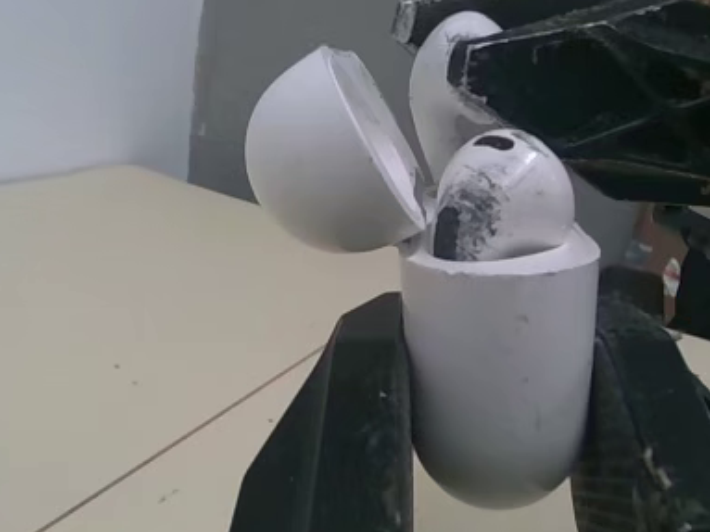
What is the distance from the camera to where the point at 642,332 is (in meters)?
0.074

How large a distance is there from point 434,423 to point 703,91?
1.99 inches

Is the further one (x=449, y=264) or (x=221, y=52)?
(x=221, y=52)

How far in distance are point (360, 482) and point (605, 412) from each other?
1.00 inches

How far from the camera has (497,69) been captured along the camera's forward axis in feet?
0.273

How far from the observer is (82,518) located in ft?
0.961

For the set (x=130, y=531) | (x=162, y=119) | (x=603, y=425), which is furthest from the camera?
(x=162, y=119)

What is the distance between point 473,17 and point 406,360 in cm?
4.2

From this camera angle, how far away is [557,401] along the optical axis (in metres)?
0.071

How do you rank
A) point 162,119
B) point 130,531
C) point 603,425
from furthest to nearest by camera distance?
point 162,119 → point 130,531 → point 603,425

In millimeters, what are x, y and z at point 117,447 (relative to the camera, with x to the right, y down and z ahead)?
(-104, 81, 336)

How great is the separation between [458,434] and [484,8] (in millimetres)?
54

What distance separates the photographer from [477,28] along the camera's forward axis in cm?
8.6

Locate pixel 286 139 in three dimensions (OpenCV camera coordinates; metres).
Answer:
(-0.007, -0.012, 0.074)

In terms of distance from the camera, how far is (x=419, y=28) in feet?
0.300

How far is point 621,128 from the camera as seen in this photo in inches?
3.29

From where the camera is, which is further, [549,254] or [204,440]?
[204,440]

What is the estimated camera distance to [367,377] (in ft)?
0.232

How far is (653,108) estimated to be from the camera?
84 mm

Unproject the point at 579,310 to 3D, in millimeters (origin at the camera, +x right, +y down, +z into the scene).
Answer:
(22, 4, 70)

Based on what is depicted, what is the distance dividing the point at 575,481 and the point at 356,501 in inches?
1.23

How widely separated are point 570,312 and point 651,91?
3.1 cm

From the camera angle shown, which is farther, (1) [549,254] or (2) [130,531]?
(2) [130,531]
